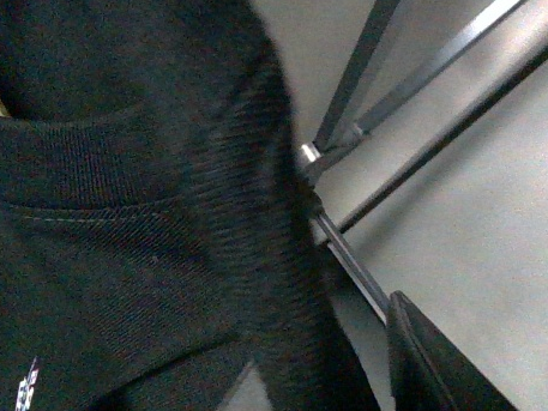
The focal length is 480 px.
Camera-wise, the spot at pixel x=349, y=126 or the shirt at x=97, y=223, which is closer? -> the shirt at x=97, y=223
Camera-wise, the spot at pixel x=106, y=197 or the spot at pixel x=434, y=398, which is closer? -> the spot at pixel x=434, y=398
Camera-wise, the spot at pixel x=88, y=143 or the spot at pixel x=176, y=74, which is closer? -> the spot at pixel x=176, y=74
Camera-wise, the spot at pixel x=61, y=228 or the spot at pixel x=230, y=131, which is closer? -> the spot at pixel x=230, y=131
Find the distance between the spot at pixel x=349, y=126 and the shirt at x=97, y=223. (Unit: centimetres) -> 67.3 cm
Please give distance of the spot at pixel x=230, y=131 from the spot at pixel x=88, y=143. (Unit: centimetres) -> 4.9 cm
